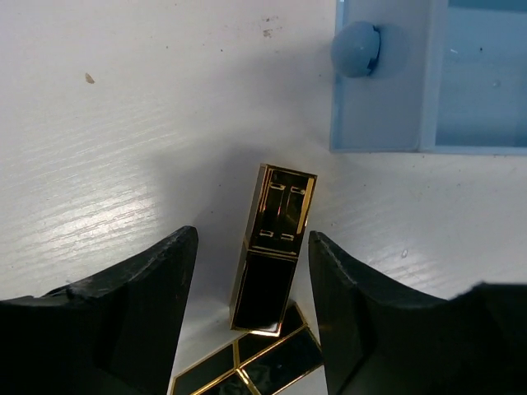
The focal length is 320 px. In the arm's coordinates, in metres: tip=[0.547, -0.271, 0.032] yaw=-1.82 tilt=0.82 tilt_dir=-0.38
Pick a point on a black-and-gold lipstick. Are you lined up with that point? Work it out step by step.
Black-and-gold lipstick: at (272, 247)
Where the gripper would land, going straight down: (250, 236)
Error right in the image ≈ 0.008 m
Error up in the image ≈ -0.002 m
Image right, in the arm's axes = (cos(yaw), sin(yaw)) = (cos(-1.82), sin(-1.82)) = (-0.247, -0.969)
Image up, in the arm's axes = (-sin(yaw), cos(yaw)) = (0.969, -0.247)
Move = error right × image right + error up × image up = 0.008 × (-0.247, -0.969) + (-0.002) × (0.969, -0.247) = (-0.004, -0.007) m
Target = tip + move = (0.547, -0.271) + (-0.004, -0.007) = (0.543, -0.278) m
Distance to move = √((-0.004)² + (-0.007)²) = 0.008 m
Lined up (within 0.02 m)? 0.008 < 0.02, so yes
